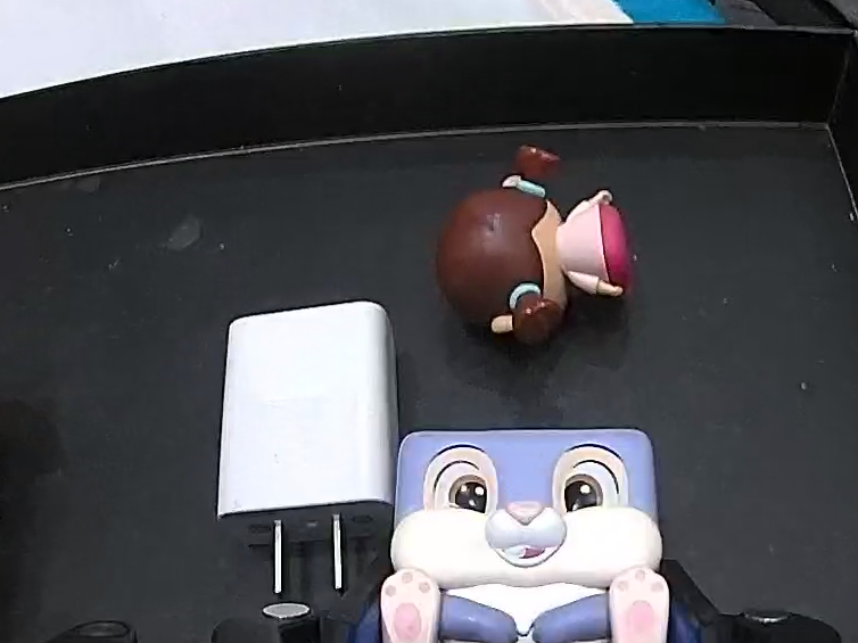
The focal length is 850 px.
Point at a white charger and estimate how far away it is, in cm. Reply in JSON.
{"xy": [312, 377], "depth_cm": 17.6}
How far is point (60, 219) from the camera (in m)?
0.234
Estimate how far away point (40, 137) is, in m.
0.232
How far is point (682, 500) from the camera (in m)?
0.180
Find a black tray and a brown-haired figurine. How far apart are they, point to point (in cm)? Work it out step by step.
Black tray: at (799, 362), depth ~ 19.7 cm
Brown-haired figurine: at (508, 258), depth ~ 18.3 cm
Offset across the image ~ 7.3 cm
Depth offset = 19.7 - 18.3 = 1.4 cm
Distance = sqrt(offset across the image**2 + depth offset**2) = sqrt(7.3**2 + 1.4**2) = 7.4 cm
